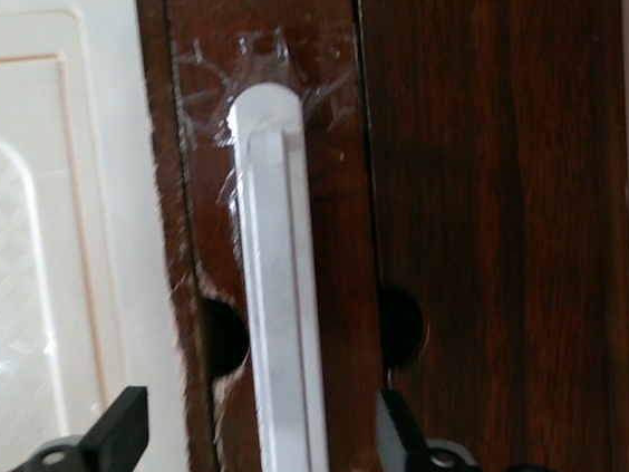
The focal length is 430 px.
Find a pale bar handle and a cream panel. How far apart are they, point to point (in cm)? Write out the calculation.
Pale bar handle: at (280, 321), depth ≈ 18.0 cm
Cream panel: at (29, 241), depth ≈ 21.1 cm
Difference across the image ≈ 12.8 cm
Depth difference = 21.1 - 18.0 = 3.1 cm
Total distance = √(difference across the image² + depth difference²) = √(12.8² + 3.1²) = 13.2 cm
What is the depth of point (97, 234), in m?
0.209
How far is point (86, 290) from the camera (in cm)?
21.2
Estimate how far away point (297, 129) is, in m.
0.175
